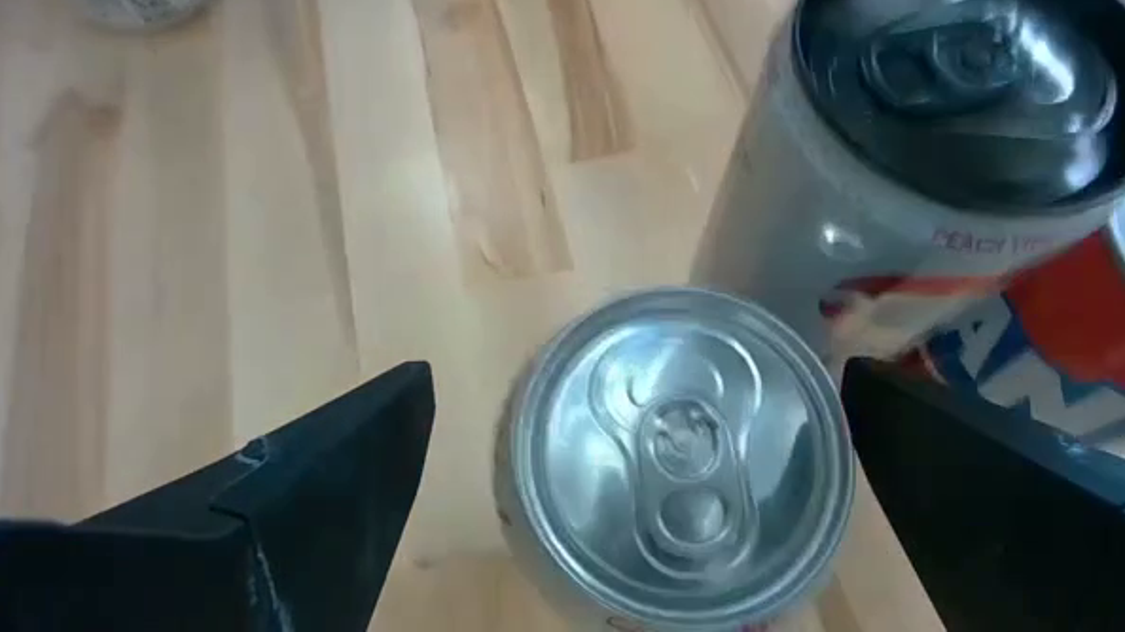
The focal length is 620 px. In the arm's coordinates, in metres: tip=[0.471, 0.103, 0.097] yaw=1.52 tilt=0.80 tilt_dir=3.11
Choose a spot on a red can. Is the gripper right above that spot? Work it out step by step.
Red can: pixel (1076, 349)
Where the gripper would land: (652, 394)
Error right in the picture: about 0.087 m
Error up in the picture: about 0.011 m
Picture right, in the arm's axes = (cos(yaw), sin(yaw)) = (cos(1.52), sin(1.52)) = (0.051, 0.999)
Picture up, in the arm's axes = (-sin(yaw), cos(yaw)) = (-0.999, 0.051)
Move = error right * picture right + error up * picture up = 0.087 * (0.051, 0.999) + 0.011 * (-0.999, 0.051) = (-0.007, 0.087) m
Target = tip + move = (0.471, 0.103) + (-0.007, 0.087) = (0.464, 0.190) m
Length of the move = sqrt((-0.007)^2 + 0.087^2) = 0.087 m
Lined up (within 0.02 m)? 0.087 >= 0.02, so no
